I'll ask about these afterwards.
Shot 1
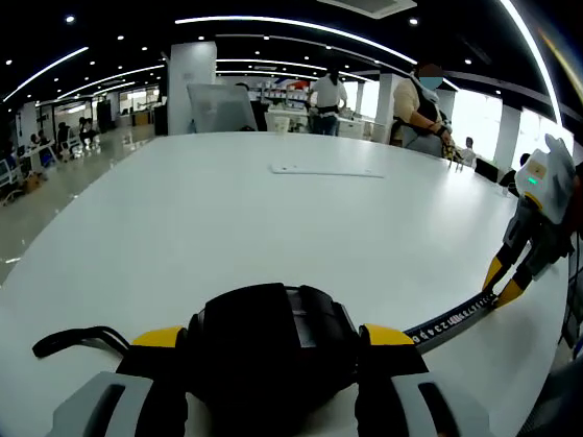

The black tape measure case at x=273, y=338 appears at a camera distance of 0.071 m.
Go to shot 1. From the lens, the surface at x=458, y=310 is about 0.176 m away.
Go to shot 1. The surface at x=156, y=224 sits 0.266 m from the camera.
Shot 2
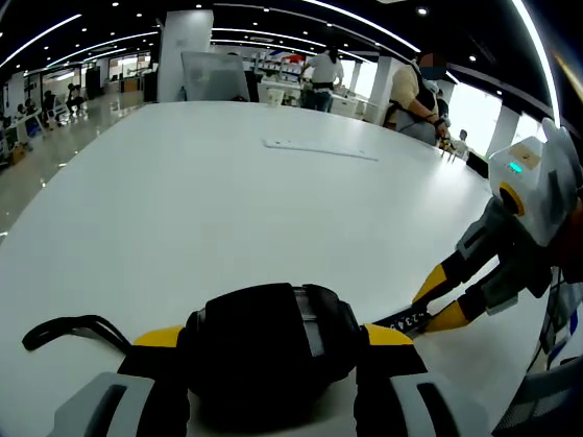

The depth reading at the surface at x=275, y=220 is 0.261 m.
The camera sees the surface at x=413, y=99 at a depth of 1.105 m.
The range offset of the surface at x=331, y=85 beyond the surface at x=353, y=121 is 1.381 m.
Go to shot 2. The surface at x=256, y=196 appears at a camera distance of 0.293 m.
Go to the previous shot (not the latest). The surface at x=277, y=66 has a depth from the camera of 5.186 m.
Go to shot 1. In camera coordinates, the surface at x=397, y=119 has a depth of 1.274 m.
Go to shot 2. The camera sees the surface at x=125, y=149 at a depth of 0.353 m.
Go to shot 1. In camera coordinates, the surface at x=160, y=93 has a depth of 3.758 m.
